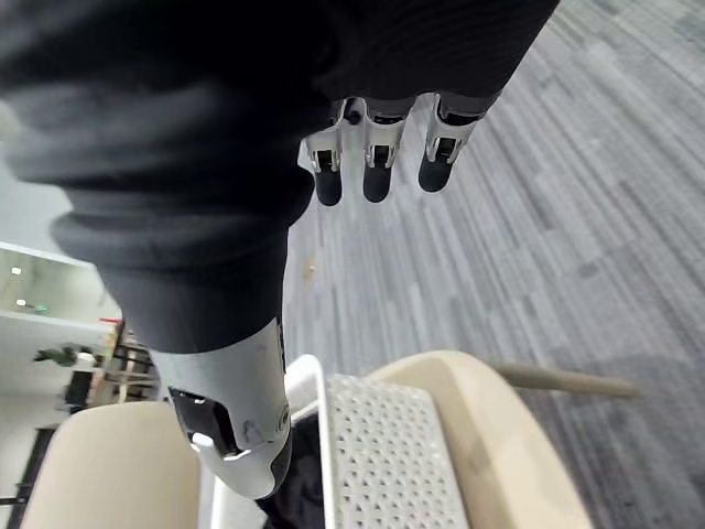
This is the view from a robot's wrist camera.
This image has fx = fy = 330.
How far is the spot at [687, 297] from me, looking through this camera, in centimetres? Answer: Depth: 50.4 cm.
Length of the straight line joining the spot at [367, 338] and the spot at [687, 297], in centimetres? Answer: Straight line: 81.6 cm.
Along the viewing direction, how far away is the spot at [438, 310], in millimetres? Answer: Around 917 mm.
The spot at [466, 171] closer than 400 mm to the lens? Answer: no
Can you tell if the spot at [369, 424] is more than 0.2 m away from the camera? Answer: yes
